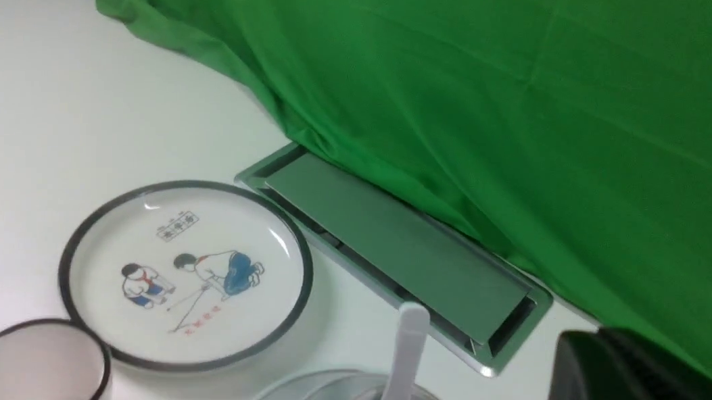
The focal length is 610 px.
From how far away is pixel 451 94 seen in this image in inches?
20.96

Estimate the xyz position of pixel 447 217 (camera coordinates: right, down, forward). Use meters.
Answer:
(0.087, 0.017, 0.578)

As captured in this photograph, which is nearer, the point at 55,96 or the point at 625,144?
the point at 625,144

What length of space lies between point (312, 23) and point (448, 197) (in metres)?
0.213

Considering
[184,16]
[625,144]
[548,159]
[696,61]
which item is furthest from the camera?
[184,16]

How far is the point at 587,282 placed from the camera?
0.532 metres

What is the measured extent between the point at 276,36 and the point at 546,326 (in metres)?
0.388

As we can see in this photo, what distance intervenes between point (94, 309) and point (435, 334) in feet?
0.872

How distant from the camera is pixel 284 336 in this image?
481 mm

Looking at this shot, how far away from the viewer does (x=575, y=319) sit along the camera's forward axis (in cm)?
53.6

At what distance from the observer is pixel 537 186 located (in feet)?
1.714

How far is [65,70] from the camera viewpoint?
658 mm

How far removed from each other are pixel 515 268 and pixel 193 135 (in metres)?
0.341

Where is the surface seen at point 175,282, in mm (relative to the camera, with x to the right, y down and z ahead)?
(-144, 66, 493)

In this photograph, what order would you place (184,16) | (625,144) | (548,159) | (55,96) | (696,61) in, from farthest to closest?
(184,16), (55,96), (548,159), (625,144), (696,61)

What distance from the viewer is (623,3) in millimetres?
407

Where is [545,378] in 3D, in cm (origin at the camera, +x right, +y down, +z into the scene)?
(15.4, 14.5, 49.2)

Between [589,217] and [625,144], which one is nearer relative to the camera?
[625,144]

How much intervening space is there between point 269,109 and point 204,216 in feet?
0.542

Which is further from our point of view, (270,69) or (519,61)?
(270,69)

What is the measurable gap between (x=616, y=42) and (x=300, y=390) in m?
0.329

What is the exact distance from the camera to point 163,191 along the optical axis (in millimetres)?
541

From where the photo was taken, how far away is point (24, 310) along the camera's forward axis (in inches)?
18.20
